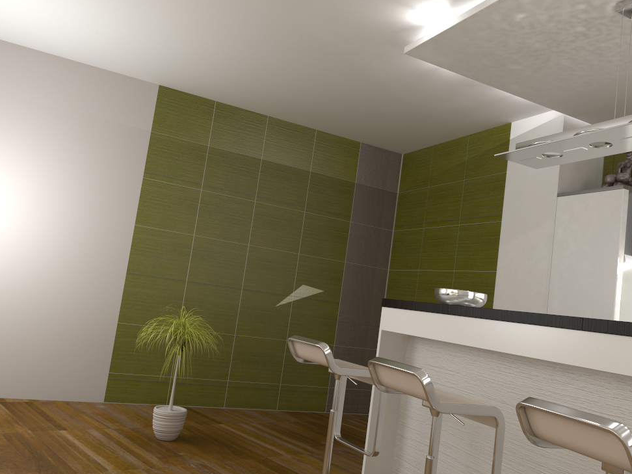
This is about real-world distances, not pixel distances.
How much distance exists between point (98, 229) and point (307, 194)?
197 cm

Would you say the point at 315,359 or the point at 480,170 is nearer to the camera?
the point at 315,359

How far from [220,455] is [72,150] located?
2.73 m

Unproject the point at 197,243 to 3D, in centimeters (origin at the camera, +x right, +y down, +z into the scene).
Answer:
(-106, 6, 517)

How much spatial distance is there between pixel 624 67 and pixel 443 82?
1204 mm

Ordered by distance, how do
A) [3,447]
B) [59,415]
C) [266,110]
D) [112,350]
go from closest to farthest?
[3,447], [59,415], [112,350], [266,110]

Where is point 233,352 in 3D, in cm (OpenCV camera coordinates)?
(-76, 106, 528)

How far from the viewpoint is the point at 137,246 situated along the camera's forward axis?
494 centimetres

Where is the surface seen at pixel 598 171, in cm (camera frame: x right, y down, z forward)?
(219, -51, 447)

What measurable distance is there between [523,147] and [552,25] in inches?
25.5

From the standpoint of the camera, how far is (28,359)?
4.54 metres

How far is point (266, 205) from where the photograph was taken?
5479 mm

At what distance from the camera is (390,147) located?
6.03 metres

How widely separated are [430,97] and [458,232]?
4.24 feet

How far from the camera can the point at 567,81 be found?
3700 millimetres

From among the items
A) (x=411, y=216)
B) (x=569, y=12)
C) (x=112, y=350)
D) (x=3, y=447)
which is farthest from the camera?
(x=411, y=216)

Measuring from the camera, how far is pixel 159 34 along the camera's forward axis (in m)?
4.04

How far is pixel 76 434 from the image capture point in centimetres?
375

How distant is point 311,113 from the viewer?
5.28 metres

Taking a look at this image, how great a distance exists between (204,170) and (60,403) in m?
2.26

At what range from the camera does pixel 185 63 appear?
177 inches

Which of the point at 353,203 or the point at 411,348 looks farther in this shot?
the point at 353,203
